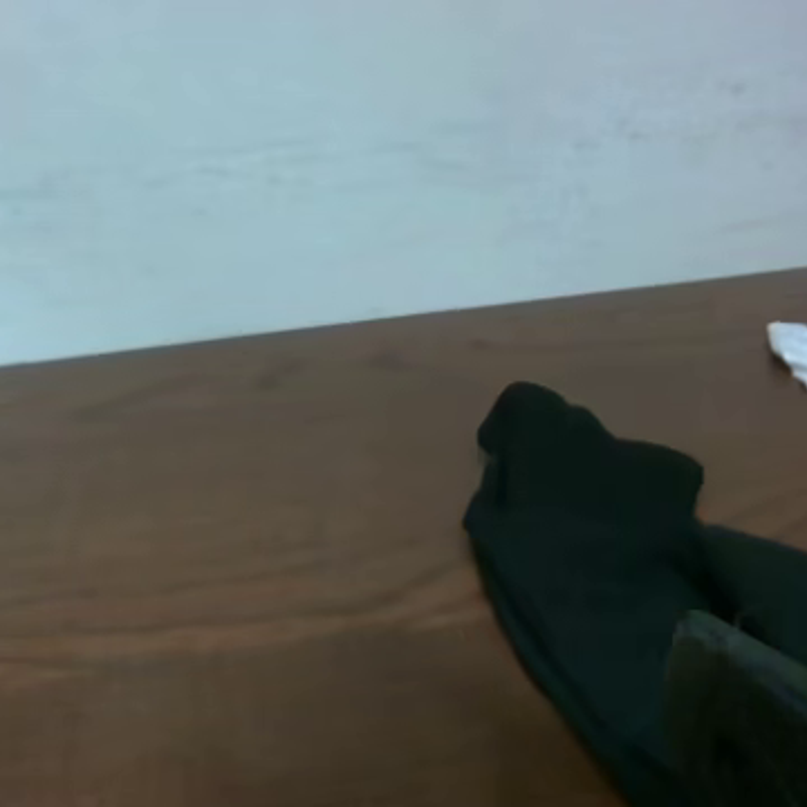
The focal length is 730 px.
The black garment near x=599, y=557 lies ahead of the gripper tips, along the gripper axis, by 18 centimeters.
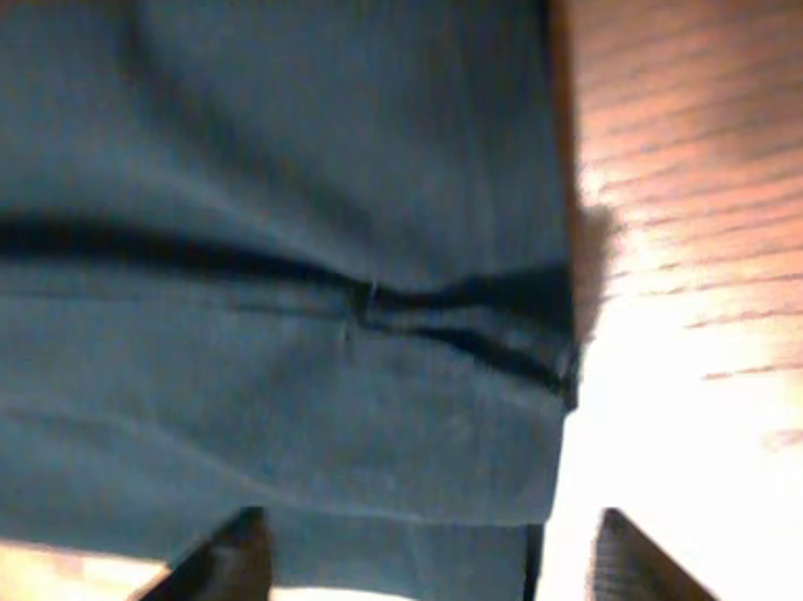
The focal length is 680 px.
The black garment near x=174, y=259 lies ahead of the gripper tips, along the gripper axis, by 9 centimeters.
